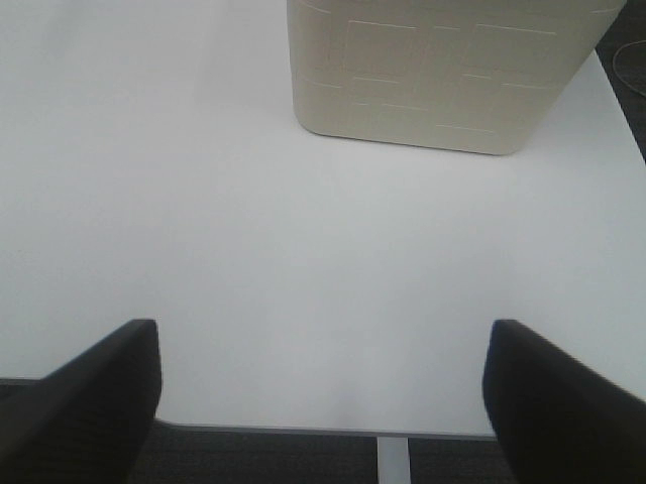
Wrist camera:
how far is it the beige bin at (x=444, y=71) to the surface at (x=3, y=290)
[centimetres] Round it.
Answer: I get 36 centimetres.
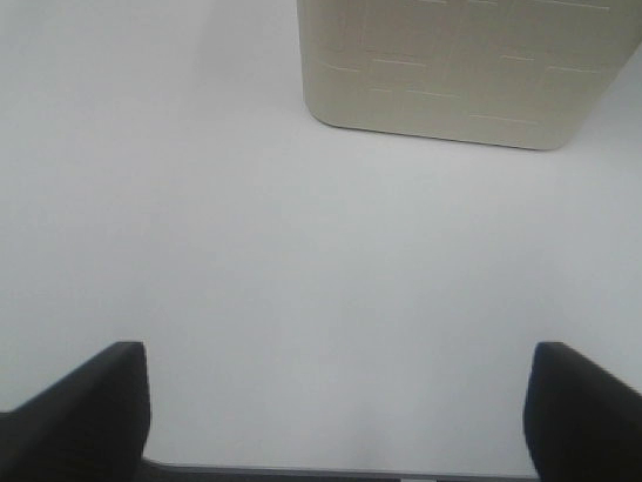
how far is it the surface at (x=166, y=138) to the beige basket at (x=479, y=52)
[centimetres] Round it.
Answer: I get 24 centimetres.
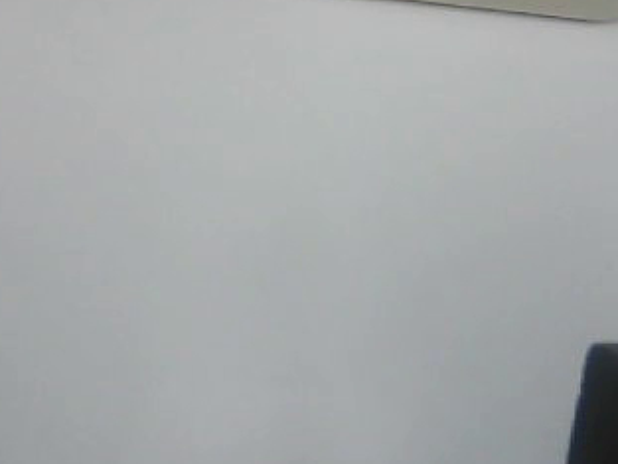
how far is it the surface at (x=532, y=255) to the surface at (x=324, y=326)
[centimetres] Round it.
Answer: I get 9 centimetres.
